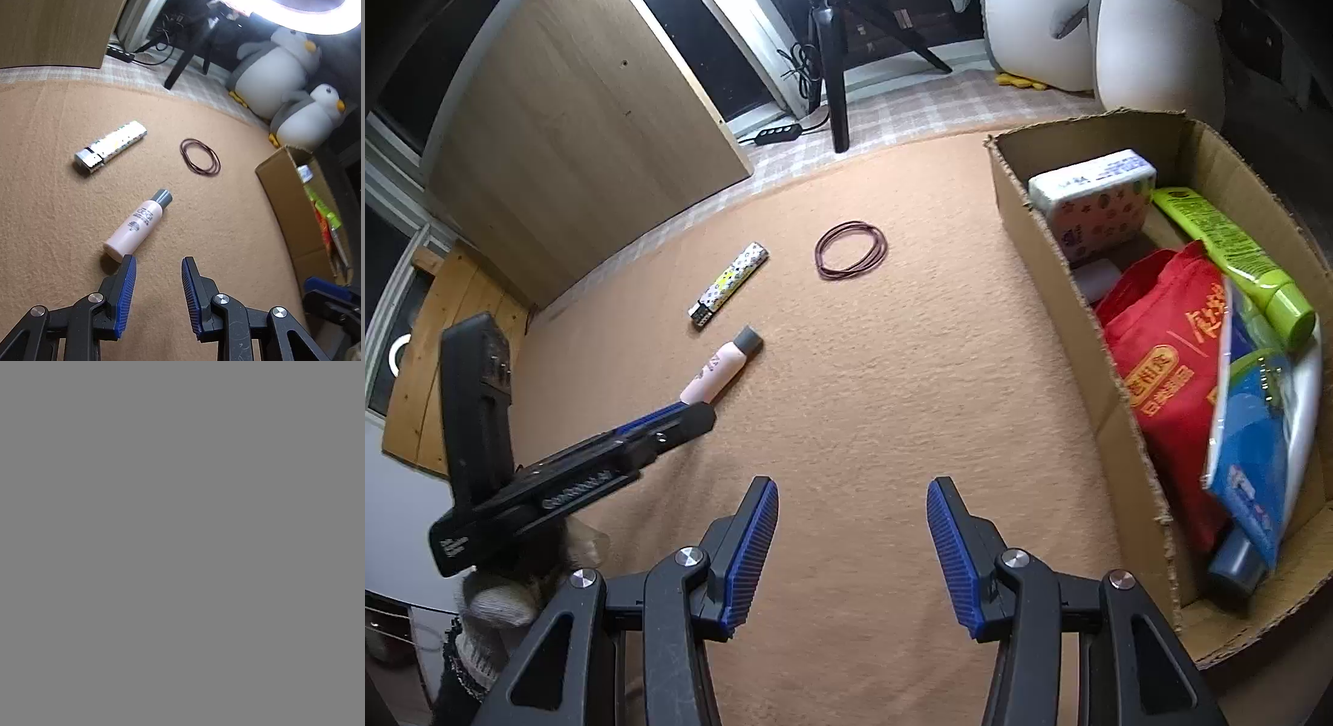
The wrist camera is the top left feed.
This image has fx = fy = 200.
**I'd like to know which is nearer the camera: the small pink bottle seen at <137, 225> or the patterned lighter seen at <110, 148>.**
the small pink bottle

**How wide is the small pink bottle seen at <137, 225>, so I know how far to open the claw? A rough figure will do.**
approximately 2 centimetres

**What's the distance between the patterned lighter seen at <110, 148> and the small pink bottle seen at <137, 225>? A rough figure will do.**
approximately 8 centimetres

